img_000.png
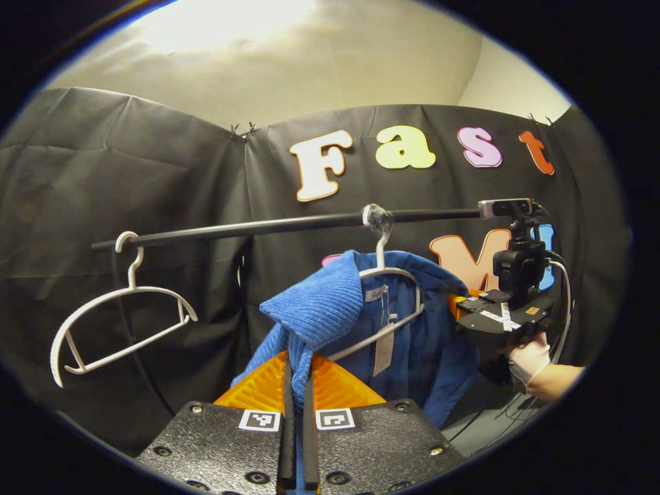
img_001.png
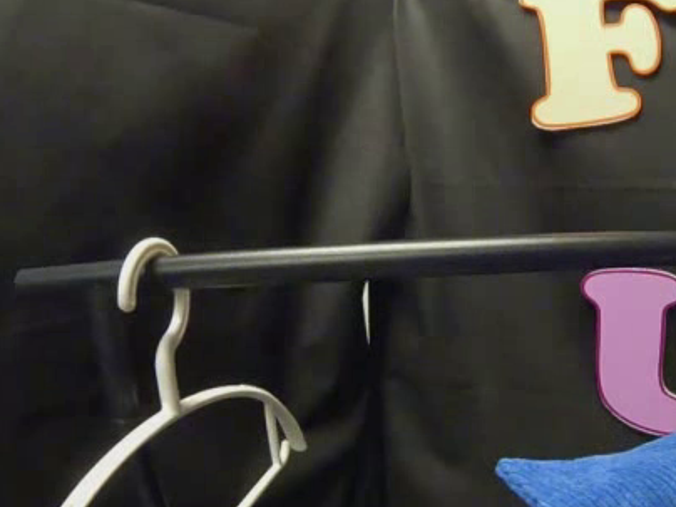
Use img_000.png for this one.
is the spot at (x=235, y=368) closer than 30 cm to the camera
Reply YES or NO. NO
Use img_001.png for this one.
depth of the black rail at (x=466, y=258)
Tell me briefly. About 21.8 cm.
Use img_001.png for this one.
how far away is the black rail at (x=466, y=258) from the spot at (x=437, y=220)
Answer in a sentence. They're about 63.3 cm apart.
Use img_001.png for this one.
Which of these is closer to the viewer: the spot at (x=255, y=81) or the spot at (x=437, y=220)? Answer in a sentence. The spot at (x=255, y=81) is closer.
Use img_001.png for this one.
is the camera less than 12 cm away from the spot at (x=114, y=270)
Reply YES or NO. NO
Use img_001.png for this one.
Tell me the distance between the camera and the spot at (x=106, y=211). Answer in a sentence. I'd estimate 50.6 cm.
